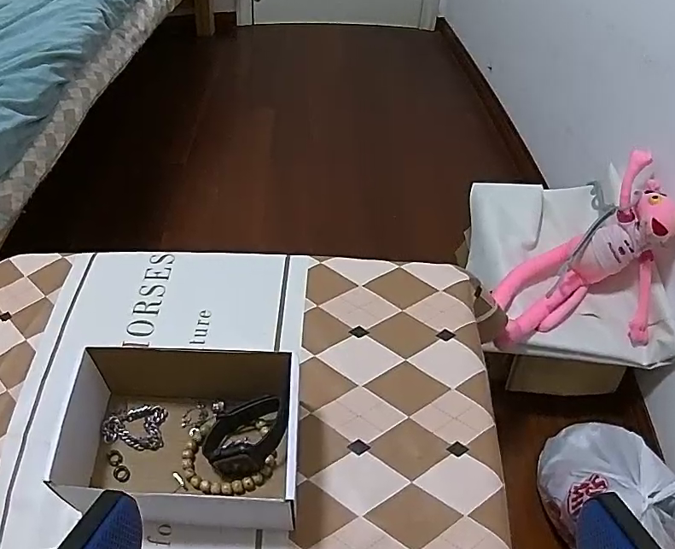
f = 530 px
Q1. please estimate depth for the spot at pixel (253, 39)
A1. ~213.2 centimeters

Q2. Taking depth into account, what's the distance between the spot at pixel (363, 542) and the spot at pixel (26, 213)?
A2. ~134.5 centimeters

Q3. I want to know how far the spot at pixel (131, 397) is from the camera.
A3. ~42.9 centimeters

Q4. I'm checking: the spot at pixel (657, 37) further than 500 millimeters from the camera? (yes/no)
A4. yes

